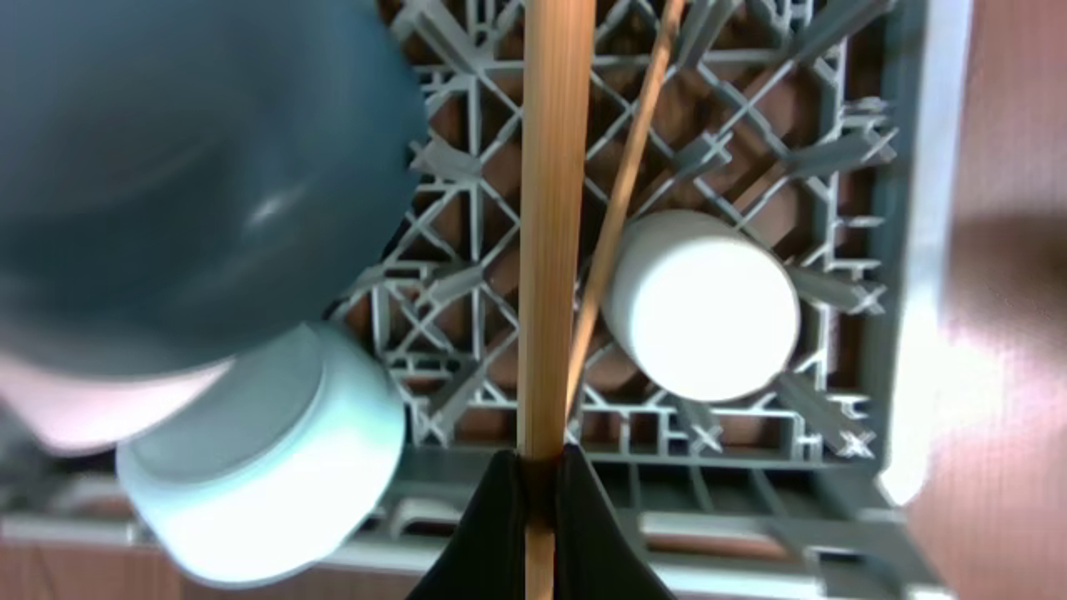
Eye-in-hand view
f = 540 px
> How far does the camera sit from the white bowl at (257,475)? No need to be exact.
0.21 meters.
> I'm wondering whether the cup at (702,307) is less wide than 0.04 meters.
Nope.
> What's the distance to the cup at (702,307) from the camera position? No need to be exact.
0.18 meters.
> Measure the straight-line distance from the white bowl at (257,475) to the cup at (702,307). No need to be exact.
0.18 meters.
